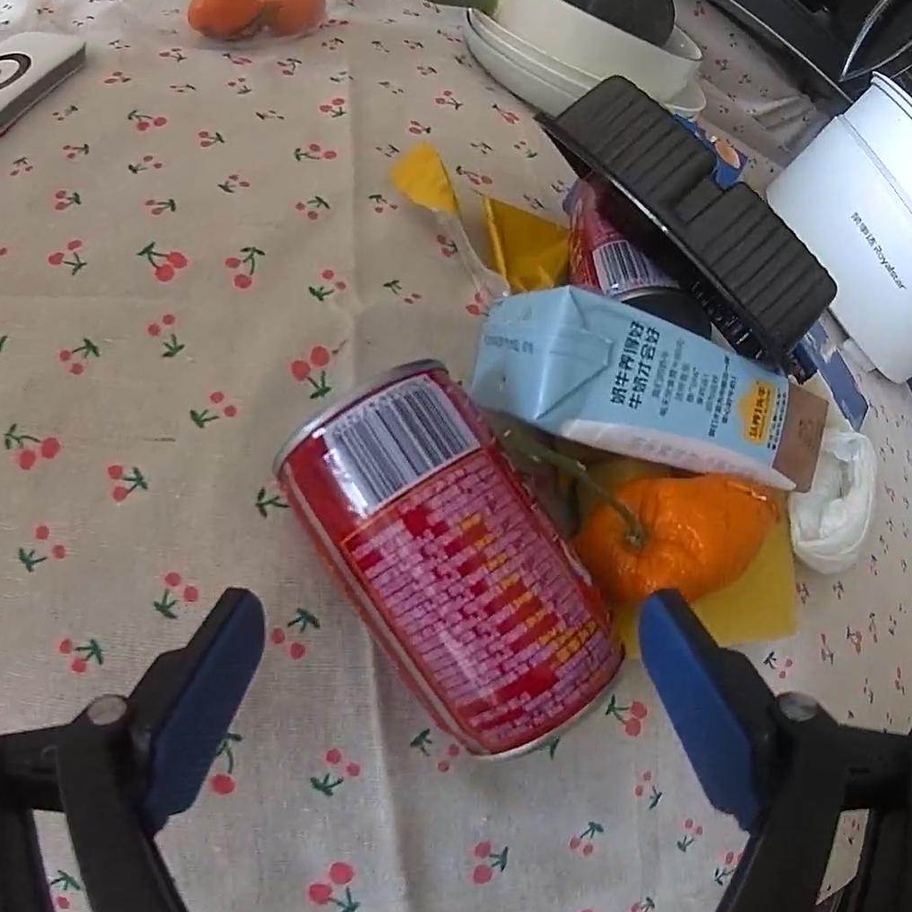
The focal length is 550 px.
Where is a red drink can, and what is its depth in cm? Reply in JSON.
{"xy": [456, 569], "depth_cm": 10.7}
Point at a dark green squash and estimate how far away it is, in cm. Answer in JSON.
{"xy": [644, 4], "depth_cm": 23.4}
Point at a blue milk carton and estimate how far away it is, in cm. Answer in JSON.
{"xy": [595, 372], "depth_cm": 13.1}
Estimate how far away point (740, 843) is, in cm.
15.3
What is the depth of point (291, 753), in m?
0.119
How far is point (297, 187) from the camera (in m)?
0.190
